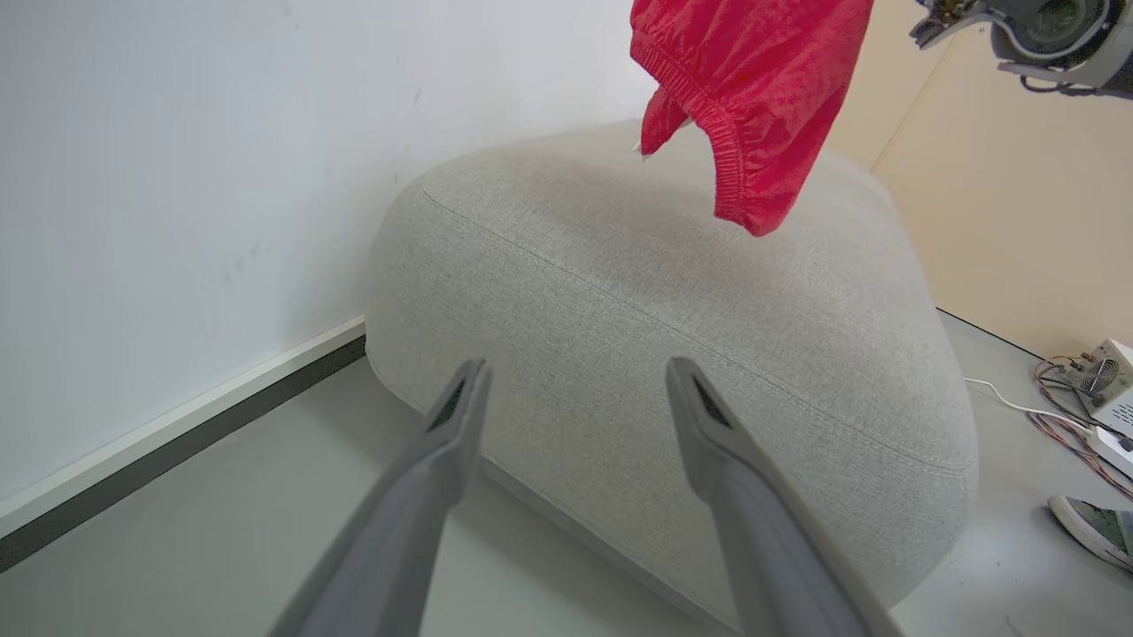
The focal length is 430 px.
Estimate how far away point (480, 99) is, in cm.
58.3
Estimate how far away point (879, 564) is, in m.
0.288
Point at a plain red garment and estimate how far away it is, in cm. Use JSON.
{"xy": [752, 98], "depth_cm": 25.2}
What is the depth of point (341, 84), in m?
0.409
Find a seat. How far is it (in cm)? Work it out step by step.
Position in the image: (664, 336)
Opposite edges: (437, 166), (967, 519)
Size in the image = √((967 - 437)² + (519 - 166)²) = 637 px
Physical size ≈ 50.0 cm
Distance = focal length · physical size / size in the image = 430 · 50.0 / 637 = 33.8 cm
